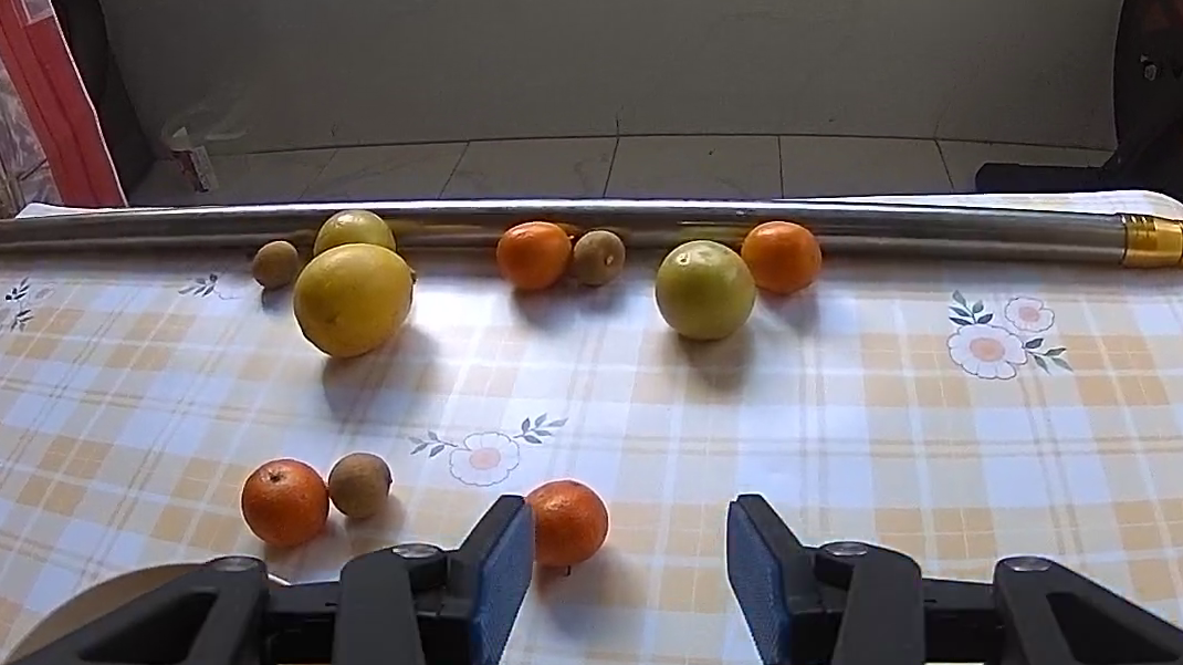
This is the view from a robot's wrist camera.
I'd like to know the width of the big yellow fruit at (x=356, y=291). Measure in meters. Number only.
0.061
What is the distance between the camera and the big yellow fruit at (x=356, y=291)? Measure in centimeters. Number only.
38.4
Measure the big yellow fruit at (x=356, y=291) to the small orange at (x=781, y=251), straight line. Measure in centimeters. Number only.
20.7
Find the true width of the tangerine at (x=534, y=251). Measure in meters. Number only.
0.038
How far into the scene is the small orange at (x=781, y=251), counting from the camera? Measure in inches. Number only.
15.7
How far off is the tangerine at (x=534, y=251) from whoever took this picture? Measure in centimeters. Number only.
42.4
